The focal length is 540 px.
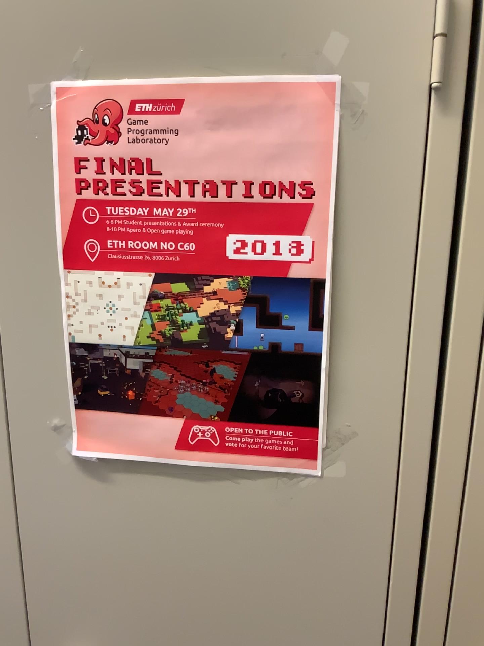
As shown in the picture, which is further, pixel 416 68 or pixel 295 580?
pixel 295 580

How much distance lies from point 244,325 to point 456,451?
0.27m

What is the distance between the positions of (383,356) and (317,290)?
99 millimetres

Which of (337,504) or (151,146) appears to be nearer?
(151,146)

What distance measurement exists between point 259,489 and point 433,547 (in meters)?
0.21

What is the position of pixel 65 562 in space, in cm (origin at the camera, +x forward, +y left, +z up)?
(70, 23, -32)

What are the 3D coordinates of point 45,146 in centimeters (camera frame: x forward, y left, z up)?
(58, 21, 18)

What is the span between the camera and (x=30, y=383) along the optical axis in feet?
2.15

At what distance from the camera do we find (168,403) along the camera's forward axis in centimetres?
62

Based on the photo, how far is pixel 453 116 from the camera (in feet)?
1.67

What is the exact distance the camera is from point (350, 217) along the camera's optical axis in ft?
1.80

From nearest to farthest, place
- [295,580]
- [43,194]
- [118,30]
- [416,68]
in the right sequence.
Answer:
[416,68]
[118,30]
[43,194]
[295,580]

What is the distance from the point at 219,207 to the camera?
560 millimetres

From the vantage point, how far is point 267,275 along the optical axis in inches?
22.3

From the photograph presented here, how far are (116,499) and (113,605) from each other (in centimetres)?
16

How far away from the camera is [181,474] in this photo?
644mm

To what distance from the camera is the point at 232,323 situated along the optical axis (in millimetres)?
583

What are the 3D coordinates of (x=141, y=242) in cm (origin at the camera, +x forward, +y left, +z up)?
(58, 11, 8)

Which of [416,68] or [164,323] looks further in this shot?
[164,323]

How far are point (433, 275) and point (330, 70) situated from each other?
0.23 meters

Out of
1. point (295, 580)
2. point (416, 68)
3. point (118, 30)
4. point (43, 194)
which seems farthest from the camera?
point (295, 580)

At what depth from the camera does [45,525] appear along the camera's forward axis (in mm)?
697

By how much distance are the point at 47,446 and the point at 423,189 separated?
20.7 inches
